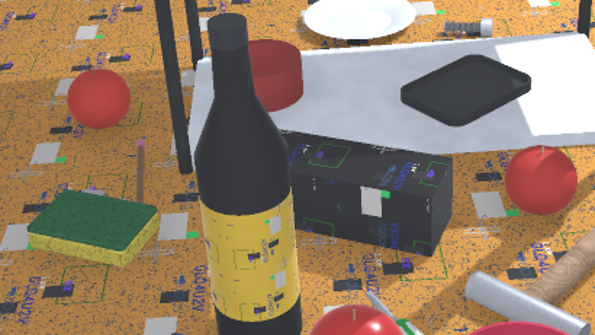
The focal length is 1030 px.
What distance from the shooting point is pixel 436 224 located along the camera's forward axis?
0.99 meters

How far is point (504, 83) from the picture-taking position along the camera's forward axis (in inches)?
48.33

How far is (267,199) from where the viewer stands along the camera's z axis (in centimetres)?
81.1

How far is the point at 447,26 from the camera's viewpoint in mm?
1376

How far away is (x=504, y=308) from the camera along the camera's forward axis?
2.958 ft

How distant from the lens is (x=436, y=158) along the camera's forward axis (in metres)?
1.01

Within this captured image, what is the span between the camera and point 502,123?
1.16m

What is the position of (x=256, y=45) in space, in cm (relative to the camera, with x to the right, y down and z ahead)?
(-5.1, -15.0, 125.9)

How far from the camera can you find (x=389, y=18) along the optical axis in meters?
1.44

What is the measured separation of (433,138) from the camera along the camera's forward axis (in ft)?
3.74
